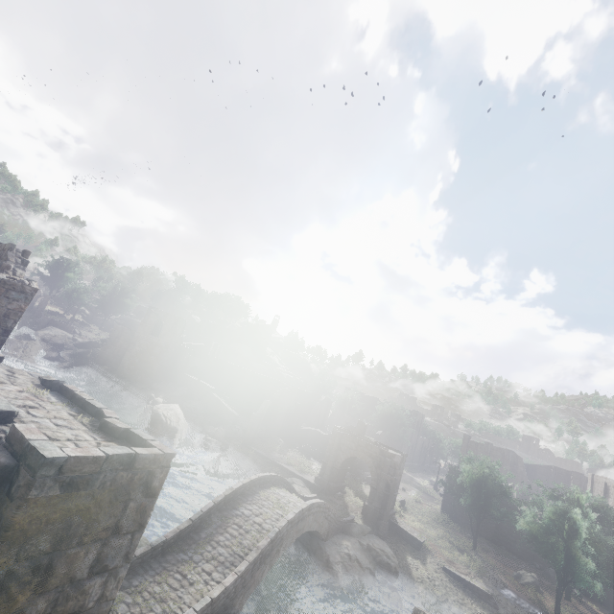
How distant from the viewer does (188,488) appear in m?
26.2

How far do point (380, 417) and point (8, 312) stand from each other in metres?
68.3

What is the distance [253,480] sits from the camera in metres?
19.4

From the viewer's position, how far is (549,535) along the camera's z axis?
25016mm

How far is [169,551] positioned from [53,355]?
4625 centimetres

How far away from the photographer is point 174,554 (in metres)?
14.3

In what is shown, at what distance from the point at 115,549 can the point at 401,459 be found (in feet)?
96.8

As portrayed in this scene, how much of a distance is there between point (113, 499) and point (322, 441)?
42.6 m

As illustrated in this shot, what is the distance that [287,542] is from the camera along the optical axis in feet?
53.8

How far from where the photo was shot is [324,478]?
31938 millimetres

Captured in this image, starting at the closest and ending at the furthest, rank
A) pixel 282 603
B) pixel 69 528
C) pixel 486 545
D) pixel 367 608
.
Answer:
pixel 69 528 → pixel 282 603 → pixel 367 608 → pixel 486 545

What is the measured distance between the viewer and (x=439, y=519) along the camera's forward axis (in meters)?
35.4

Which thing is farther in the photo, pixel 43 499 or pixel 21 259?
pixel 21 259

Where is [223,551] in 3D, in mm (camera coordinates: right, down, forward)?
(-4048, 11774, 14805)

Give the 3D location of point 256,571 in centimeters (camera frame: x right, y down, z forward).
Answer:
(-236, 1238, 1438)

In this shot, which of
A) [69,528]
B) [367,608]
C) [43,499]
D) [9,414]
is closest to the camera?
[43,499]

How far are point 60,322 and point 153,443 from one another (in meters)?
66.0

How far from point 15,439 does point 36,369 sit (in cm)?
4527

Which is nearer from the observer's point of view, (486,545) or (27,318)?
(486,545)

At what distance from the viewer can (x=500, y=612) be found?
2236 centimetres

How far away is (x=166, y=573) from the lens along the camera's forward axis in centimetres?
1338

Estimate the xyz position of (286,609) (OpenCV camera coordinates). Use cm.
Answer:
(-109, 1601, 1623)

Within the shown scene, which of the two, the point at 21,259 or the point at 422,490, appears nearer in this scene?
the point at 21,259
